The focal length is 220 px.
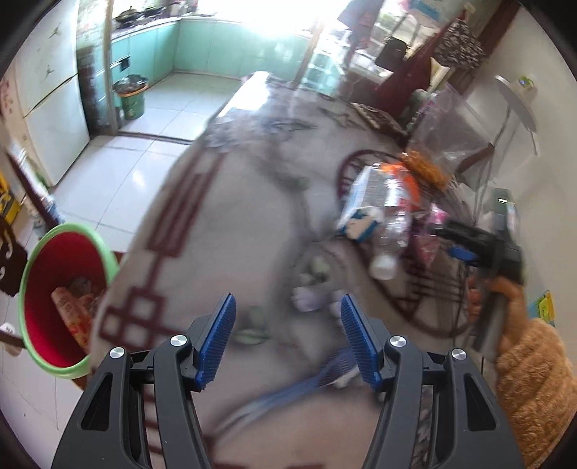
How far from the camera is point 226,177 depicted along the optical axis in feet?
0.93

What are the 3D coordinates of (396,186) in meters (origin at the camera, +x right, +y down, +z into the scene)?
(0.168, -0.088, 0.311)

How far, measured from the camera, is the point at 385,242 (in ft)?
0.85

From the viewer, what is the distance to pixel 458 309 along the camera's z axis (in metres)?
0.31

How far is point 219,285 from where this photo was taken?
0.21 m

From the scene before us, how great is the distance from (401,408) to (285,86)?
0.67 m

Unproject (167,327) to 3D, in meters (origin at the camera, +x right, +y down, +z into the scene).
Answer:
(-0.115, 0.080, 0.176)

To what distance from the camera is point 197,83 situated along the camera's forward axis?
5.824 ft

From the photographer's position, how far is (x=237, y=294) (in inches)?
8.49

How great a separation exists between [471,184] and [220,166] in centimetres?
91.1

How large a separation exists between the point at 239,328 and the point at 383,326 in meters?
0.15

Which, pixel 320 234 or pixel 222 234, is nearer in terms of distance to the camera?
pixel 222 234

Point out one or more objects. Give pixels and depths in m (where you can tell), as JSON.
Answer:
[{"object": "small green bin", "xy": [132, 99], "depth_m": 1.115}, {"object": "blue fly swatter", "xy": [299, 390], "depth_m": 0.186}, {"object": "fridge", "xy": [47, 119]}, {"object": "orange sleeve", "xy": [530, 375]}]

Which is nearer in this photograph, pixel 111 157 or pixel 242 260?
pixel 242 260

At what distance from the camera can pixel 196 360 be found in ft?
0.23

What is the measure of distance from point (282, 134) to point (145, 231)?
0.949 feet

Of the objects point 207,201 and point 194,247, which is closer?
point 194,247

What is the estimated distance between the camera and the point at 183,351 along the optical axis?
69mm
